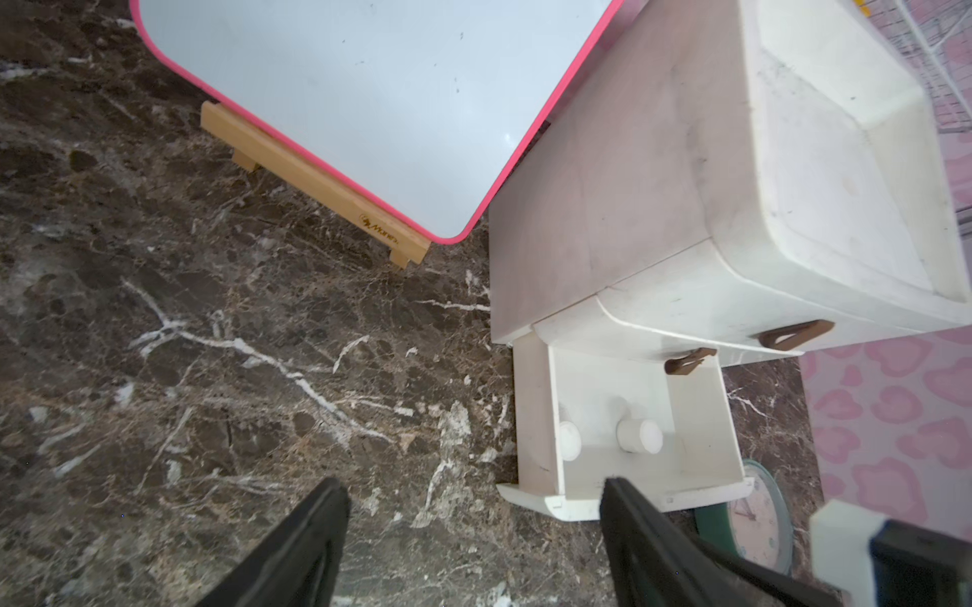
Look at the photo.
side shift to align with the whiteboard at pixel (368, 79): Left: 7.5 centimeters
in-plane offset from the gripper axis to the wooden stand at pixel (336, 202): Left: 11.2 centimeters / up: 3.1 centimeters
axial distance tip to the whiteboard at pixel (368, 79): 21.9 centimeters
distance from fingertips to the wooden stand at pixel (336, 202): 24.9 centimeters
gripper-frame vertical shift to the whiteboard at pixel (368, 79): Up: 11.1 centimeters
